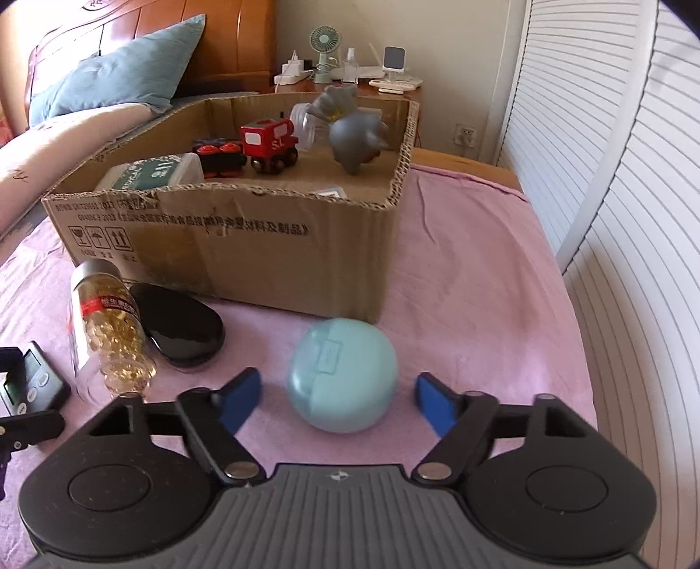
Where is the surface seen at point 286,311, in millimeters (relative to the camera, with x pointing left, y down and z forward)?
(31, 6, 186)

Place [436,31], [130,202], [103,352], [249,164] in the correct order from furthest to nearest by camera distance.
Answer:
[436,31] → [249,164] → [130,202] → [103,352]

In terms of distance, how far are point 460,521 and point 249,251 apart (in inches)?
5.48

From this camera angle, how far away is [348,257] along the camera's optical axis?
0.464 ft

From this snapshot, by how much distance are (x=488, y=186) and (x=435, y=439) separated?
0.885 ft

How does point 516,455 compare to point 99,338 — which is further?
point 99,338

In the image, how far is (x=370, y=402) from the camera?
12.3 cm

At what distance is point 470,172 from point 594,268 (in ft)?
0.870

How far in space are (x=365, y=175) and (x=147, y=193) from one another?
189 millimetres

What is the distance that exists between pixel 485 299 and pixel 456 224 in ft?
0.275

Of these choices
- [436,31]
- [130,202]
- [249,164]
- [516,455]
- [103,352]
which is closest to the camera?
[516,455]

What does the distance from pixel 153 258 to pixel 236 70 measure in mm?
1045

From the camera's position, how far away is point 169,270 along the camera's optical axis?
0.175m

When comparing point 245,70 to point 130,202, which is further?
point 245,70

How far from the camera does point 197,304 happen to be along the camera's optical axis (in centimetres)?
17.6

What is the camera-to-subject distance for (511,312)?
0.189m

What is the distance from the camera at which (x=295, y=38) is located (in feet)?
2.870

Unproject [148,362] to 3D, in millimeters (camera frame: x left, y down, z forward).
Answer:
(97, 31, 142)

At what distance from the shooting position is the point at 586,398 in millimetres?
145

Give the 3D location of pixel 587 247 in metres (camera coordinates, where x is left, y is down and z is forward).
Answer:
(-0.398, -0.087, 0.408)

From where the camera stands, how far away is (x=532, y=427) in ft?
0.226

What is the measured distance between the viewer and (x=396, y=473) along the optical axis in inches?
2.23

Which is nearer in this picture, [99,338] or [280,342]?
[99,338]
